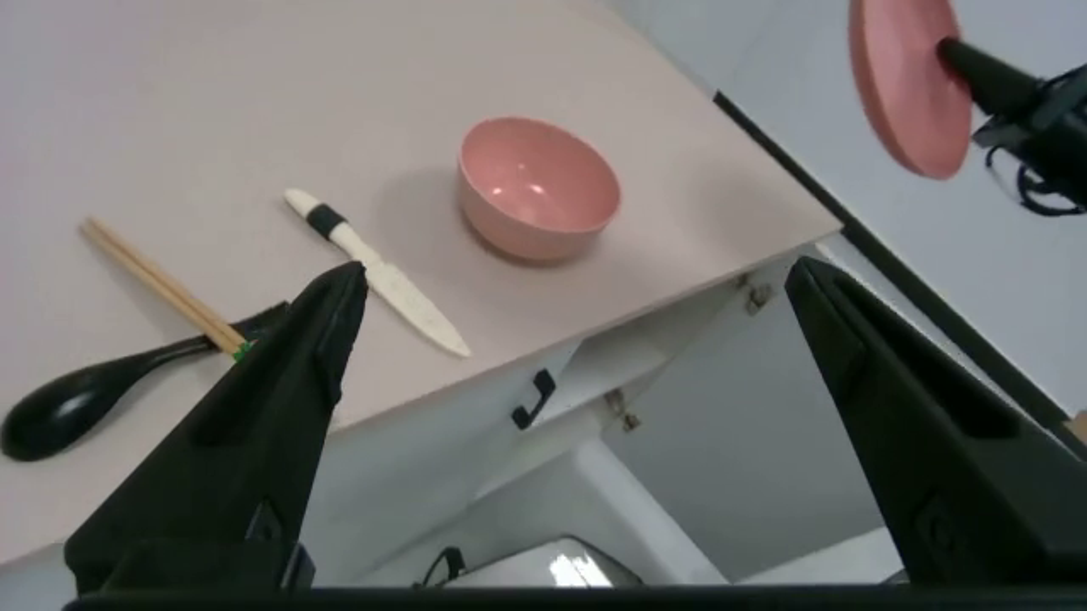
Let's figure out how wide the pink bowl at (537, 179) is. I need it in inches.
Something like 5.3 in.
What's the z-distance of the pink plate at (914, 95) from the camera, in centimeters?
It's 41.2 cm away.
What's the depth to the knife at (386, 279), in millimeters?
About 401 mm from the camera.
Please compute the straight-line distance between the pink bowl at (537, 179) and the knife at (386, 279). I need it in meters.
About 0.193 m apart.
